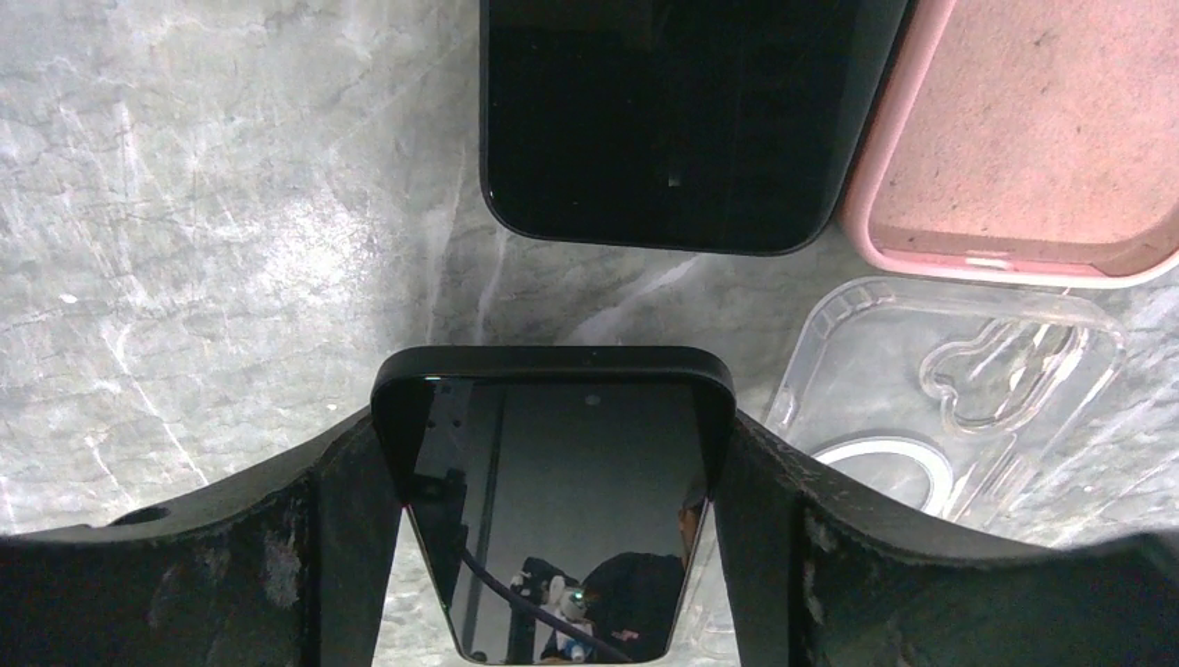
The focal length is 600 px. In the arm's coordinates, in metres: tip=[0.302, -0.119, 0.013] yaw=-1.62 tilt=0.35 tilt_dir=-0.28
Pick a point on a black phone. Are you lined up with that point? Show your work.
Black phone: pixel (554, 500)
Spot straight below the gripper: (563, 407)
Offset right in the picture ≈ -0.003 m
Offset up in the picture ≈ -0.008 m
Picture right, in the arm's axes = (cos(yaw), sin(yaw)) = (cos(-1.62), sin(-1.62)) = (-0.049, -0.999)
Picture up, in the arm's axes = (-sin(yaw), cos(yaw)) = (0.999, -0.049)
Move = offset right × picture right + offset up × picture up = -0.003 × (-0.049, -0.999) + (-0.008) × (0.999, -0.049) = (-0.008, 0.003) m
New position = tip + move = (0.302, -0.119) + (-0.008, 0.003) = (0.294, -0.116) m
Distance to move = √((-0.008)² + 0.003²) = 0.009 m
Lined up (within 0.02 m)? 0.009 < 0.02, so yes
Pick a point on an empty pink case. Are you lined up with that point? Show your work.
Empty pink case: pixel (1022, 139)
Spot straight below the gripper: (563, 407)
Offset right in the picture ≈ 0.092 m
Offset up in the picture ≈ 0.066 m
Picture right, in the arm's axes = (cos(yaw), sin(yaw)) = (cos(-1.62), sin(-1.62)) = (-0.049, -0.999)
Picture up, in the arm's axes = (-sin(yaw), cos(yaw)) = (0.999, -0.049)
Move = offset right × picture right + offset up × picture up = 0.092 × (-0.049, -0.999) + 0.066 × (0.999, -0.049) = (0.061, -0.095) m
New position = tip + move = (0.302, -0.119) + (0.061, -0.095) = (0.363, -0.214) m
Distance to move = √(0.061² + (-0.095)²) = 0.113 m
Lined up (within 0.02 m)? 0.113 ≥ 0.02, so no
